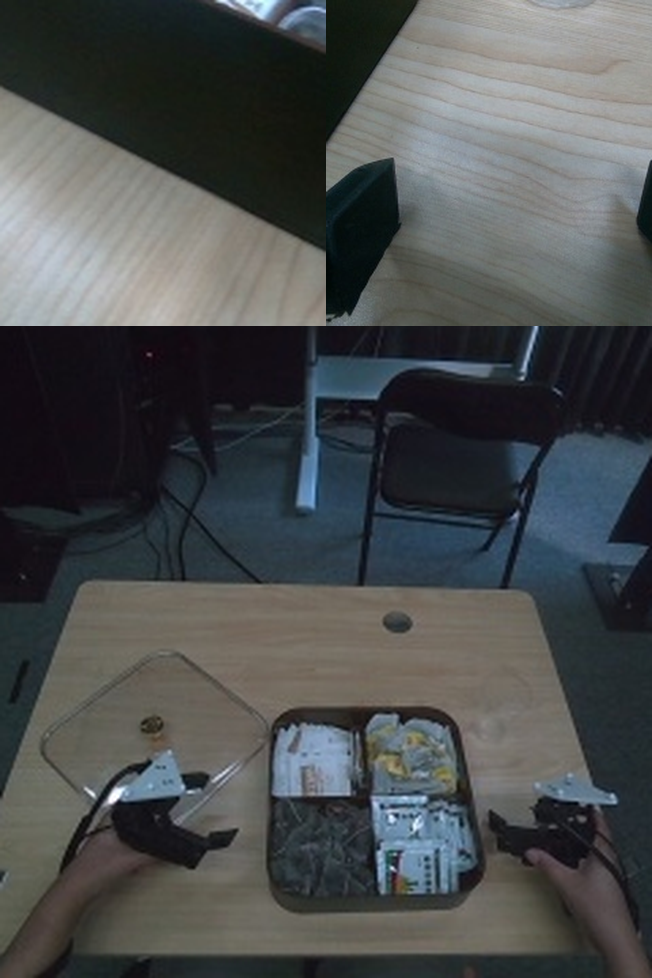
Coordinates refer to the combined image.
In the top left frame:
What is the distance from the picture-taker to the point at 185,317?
0.482 feet

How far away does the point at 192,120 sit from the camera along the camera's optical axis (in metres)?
0.160

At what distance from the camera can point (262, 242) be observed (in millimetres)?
168

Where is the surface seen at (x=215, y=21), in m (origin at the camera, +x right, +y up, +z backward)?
(0.012, 0.035, -0.137)

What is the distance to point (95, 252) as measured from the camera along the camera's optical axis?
15.5 centimetres

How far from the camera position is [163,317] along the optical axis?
146 mm

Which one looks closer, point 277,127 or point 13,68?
point 277,127

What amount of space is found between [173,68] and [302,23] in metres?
0.040

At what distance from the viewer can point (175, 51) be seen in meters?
0.148

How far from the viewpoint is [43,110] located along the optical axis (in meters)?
0.188

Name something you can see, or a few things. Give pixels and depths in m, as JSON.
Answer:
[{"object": "box", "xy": [227, 103], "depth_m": 0.151}]

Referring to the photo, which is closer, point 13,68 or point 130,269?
point 130,269

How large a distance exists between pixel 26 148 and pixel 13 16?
42mm

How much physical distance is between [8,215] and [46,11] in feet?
0.203

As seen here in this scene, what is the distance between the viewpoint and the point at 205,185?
6.89 inches

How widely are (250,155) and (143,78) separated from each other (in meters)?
0.038

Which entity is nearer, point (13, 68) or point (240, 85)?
point (240, 85)

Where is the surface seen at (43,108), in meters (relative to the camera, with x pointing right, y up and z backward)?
(-0.042, 0.019, -0.189)
